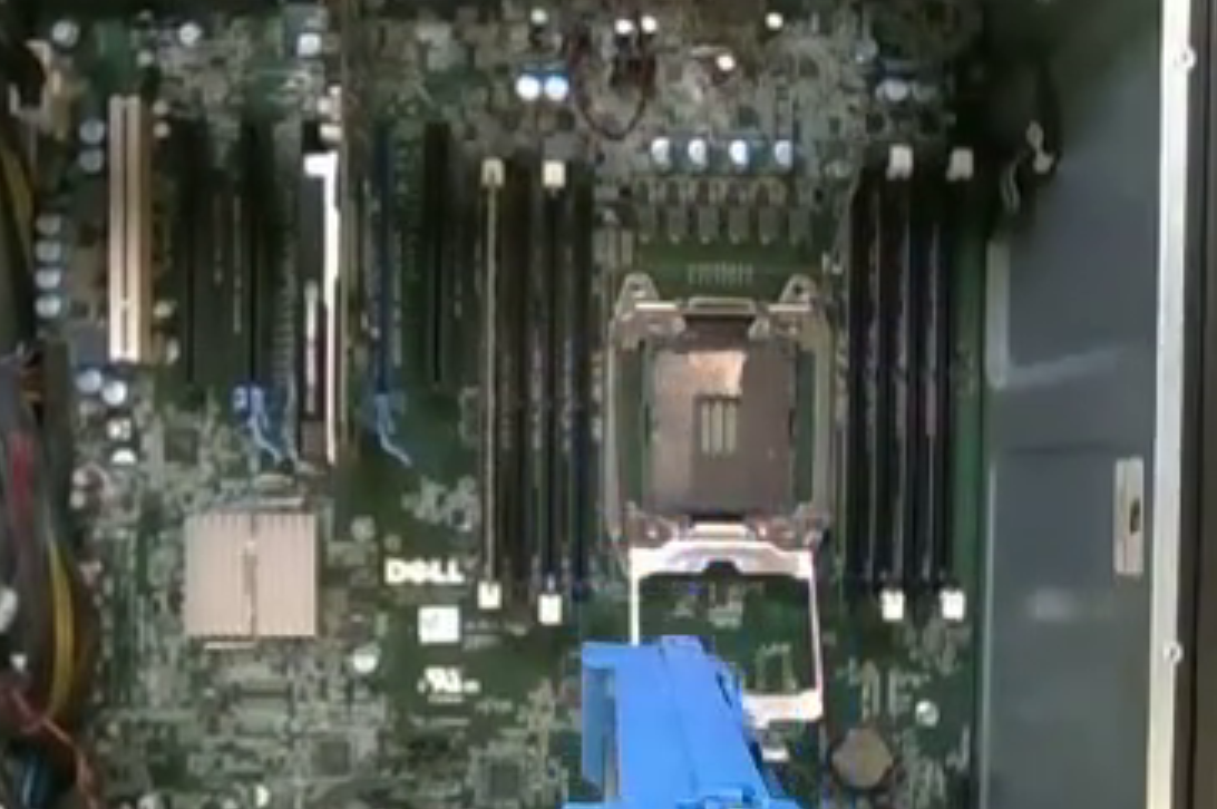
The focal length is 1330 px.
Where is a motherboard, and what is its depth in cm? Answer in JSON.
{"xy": [509, 329], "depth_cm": 45.1}
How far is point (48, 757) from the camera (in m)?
0.422
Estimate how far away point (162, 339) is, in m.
0.449
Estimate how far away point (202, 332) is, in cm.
44.9
